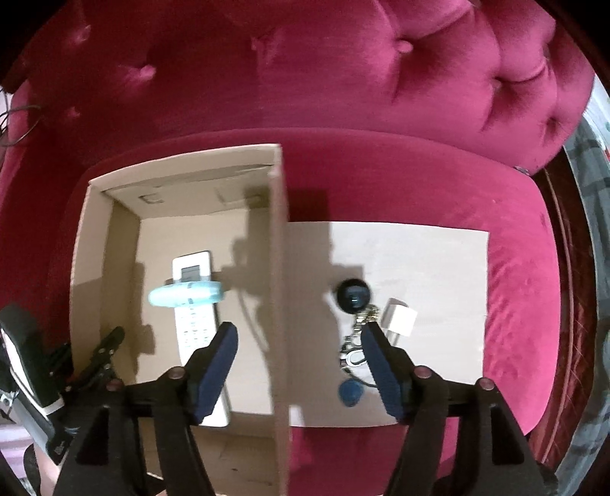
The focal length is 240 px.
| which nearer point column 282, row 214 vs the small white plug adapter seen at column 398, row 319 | point column 282, row 214 |
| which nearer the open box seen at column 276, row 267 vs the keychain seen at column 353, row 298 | open box |
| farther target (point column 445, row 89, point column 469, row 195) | point column 469, row 195 |
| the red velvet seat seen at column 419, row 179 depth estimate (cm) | 28.8 |
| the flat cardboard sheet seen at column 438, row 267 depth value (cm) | 25.8 |
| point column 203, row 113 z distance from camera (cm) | 28.1 |
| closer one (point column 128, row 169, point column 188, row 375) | point column 188, row 375 |
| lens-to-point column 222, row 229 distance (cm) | 27.0 |
